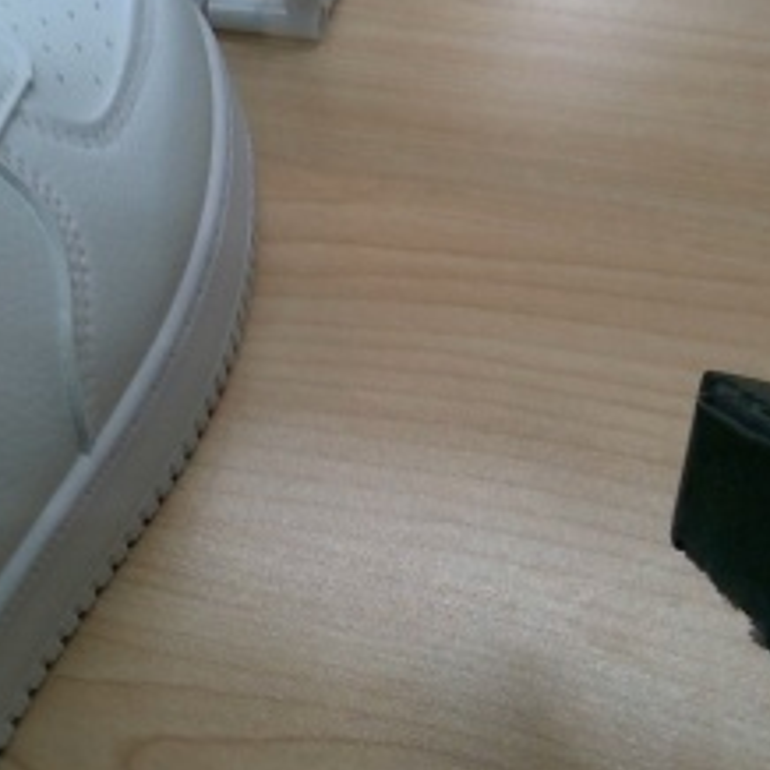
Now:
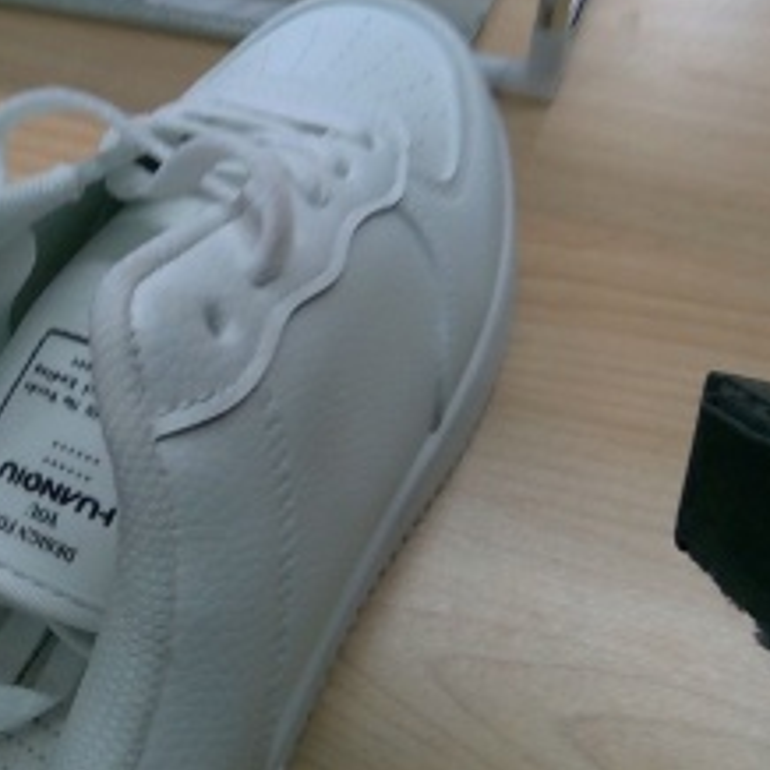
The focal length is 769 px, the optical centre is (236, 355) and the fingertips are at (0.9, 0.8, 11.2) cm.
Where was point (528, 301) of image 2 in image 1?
[273, 272]
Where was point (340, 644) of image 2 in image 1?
[5, 736]
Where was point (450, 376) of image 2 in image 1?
[90, 380]
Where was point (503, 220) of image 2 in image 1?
[207, 173]
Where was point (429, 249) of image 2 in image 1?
[45, 211]
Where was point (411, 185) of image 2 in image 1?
[17, 129]
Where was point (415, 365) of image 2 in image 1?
[17, 369]
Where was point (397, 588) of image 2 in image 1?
[100, 655]
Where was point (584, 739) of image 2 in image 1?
out of view
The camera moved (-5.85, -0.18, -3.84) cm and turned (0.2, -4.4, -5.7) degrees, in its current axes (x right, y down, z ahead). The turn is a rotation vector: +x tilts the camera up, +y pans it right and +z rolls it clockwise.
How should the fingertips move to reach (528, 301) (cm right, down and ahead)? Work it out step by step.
Same point in image 1: (273, 272)
Lens distortion: small
With the camera's turn undone = (273, 272) rotated by (-0.2, 4.4, 5.7) degrees = (340, 281)
Shift in x = 340 - 528 = -188 px
Pixels from centre = 340 - 236 = 104 px
Depth = (focal length * move right - pixels from centre * move ahead) / shift = (769 * (-5.85) - 104 * (-3.84)) / (-188) = (-4498.65 - (-399.36)) / (-188) = -4099.29 / (-188) = 21.8 cm
Right of the camera = (x - centre x) * depth / focal length = (528 - 236) * 21.8 / 769 = 8.3 cm
Down from the camera = (y - centre y) * depth / focal length = (301 - 355) * 21.8 / 769 = -1.5 cm
From the fingertips = (right, down, depth) - fingertips = (8.3, -1.5, 21.8) - (0.9, 0.8, 11.2) = (7.4, -2.3, 10.6) cm
Is that point where the fingertips would close? no
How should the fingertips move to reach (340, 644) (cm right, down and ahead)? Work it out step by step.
Same point in image 1: (5, 736)
Lens distortion: small
With the camera's turn undone = (5, 736) rotated by (-0.2, 4.4, 5.7) degrees = (32, 710)
Shift in x = 32 - 340 = -308 px
Pixels from centre = 32 - 236 = -204 px
Depth = (focal length * move right - pixels from centre * move ahead) / shift = (769 * (-5.85) - (-204) * (-3.84)) / (-308) = (-4498.65 - 783.36) / (-308) = -5282.01 / (-308) = 17.1 cm
Right of the camera = (x - centre x) * depth / focal length = (340 - 236) * 17.1 / 769 = 2.3 cm
Down from the camera = (y - centre y) * depth / focal length = (644 - 355) * 17.1 / 769 = 6.4 cm
From the fingertips = (right, down, depth) - fingertips = (2.3, 6.4, 17.1) - (0.9, 0.8, 11.2) = (1.4, 5.6, 5.9) cm
Is that point where the fingertips would close? no
